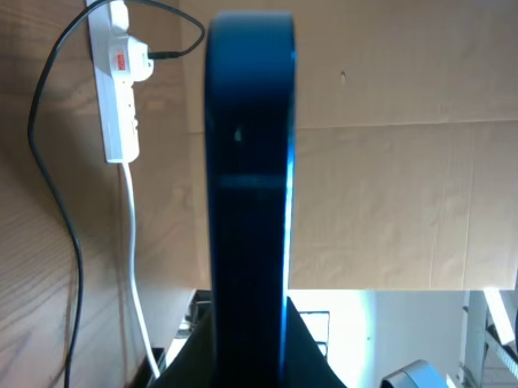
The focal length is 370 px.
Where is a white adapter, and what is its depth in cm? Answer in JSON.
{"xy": [123, 65], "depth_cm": 42.2}
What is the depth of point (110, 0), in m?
0.415
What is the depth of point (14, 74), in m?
0.307
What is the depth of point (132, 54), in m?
0.421
